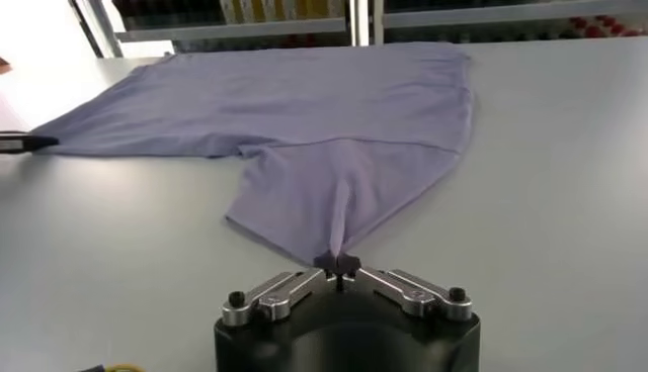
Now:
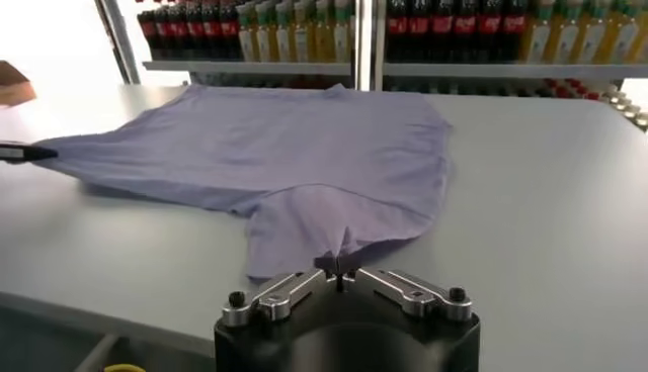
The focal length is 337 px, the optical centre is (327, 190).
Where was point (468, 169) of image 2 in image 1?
[496, 141]
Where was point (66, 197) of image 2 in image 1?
out of view
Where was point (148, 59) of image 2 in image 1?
[121, 29]
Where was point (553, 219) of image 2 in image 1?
[624, 211]
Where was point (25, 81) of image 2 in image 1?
[6, 64]
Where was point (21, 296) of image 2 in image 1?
out of view
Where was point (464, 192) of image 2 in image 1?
[493, 175]
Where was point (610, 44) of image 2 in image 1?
out of view
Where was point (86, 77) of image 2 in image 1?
[67, 55]
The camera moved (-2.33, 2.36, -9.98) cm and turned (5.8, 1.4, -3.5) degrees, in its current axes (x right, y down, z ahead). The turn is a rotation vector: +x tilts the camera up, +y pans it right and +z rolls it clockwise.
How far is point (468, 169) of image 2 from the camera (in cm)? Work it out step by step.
In image 1: (496, 141)
Lens distortion: small
With the camera's turn undone = (496, 141) rotated by (-5.8, -1.4, 3.5) degrees = (486, 186)
Disparity in x = 486 - 468 = 18 px
Pixels from centre = 486 - 327 = 159 px
Depth = (focal length * move right - pixels from centre * move ahead) / disparity = (337 * (-2.33) - 159 * (-9.98)) / 18 = (-785.21 - (-1586.82)) / 18 = 801.61 / 18 = 44.5 cm
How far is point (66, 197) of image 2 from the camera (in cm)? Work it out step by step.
In image 1: out of view, so can't triangulate
Estimated depth ≈ 42.8 cm
